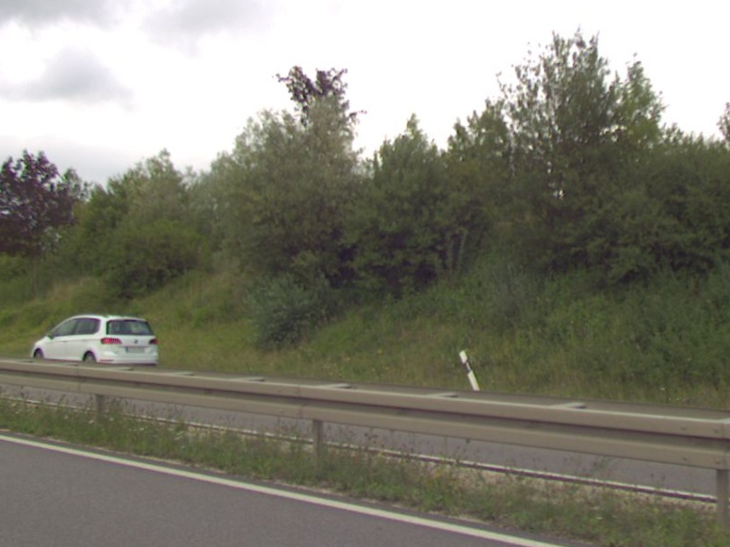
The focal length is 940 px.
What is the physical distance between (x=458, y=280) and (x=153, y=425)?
18167 millimetres

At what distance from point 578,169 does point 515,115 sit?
322 centimetres

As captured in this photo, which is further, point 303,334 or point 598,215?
point 303,334

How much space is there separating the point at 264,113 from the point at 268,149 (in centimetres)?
188

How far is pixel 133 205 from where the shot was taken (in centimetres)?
5347

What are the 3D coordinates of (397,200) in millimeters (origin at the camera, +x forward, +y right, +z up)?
(29793, 1052, 2270)

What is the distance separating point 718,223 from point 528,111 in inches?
300

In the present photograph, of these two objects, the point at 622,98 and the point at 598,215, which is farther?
the point at 622,98

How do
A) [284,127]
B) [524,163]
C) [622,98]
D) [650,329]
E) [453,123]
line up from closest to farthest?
[650,329], [622,98], [524,163], [284,127], [453,123]

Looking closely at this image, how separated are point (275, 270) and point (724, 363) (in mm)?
17307

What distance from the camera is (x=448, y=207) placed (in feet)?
99.4

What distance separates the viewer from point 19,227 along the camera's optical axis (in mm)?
49186

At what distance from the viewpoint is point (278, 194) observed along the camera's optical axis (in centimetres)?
3174

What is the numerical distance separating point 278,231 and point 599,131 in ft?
36.2

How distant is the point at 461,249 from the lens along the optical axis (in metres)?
28.7

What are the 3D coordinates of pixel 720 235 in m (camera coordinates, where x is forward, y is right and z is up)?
(23.30, 8.97, 0.93)

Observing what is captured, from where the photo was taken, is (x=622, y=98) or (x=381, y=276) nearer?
(x=622, y=98)

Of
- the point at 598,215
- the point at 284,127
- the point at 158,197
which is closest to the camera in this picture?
the point at 598,215

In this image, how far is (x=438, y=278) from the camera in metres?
30.6

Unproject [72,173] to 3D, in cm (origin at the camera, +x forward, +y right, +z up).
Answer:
(6593, -2011, 665)

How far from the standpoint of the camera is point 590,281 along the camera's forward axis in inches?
993

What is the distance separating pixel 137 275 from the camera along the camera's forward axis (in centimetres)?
4261

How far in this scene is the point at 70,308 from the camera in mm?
41822
